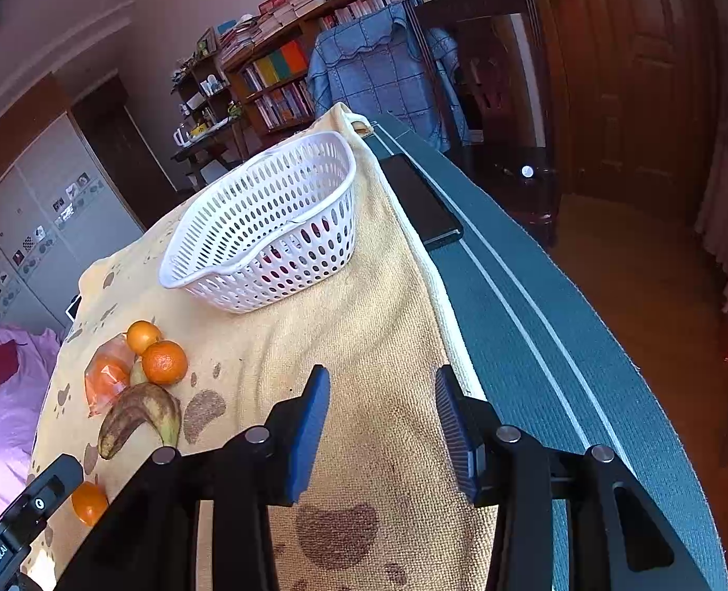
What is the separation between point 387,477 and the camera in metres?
0.135

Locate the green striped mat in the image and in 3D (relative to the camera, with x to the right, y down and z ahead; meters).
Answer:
[540, 328], at (0.098, 0.018, 0.160)

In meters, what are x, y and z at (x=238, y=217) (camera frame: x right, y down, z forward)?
(-0.132, -0.080, 0.312)

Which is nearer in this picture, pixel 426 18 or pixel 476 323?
pixel 476 323

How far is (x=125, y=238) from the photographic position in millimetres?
2867

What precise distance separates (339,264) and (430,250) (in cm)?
6.7

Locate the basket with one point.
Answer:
(262,233)

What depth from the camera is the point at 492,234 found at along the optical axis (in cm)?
22.0

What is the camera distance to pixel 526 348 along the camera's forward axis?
15.6 cm

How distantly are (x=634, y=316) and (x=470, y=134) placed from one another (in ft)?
2.736

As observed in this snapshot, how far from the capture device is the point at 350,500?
0.133 metres

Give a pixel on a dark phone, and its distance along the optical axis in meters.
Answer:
[420, 201], 0.262 meters

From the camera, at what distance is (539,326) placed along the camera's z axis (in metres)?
0.161

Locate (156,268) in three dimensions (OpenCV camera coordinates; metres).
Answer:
(-0.305, -0.039, 0.402)

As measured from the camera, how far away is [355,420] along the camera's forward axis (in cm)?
16.1

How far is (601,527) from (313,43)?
5.398 ft

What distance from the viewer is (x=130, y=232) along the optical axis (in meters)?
2.900

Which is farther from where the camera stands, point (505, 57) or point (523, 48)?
point (523, 48)

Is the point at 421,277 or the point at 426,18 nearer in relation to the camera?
the point at 421,277

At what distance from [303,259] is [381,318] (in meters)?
0.063
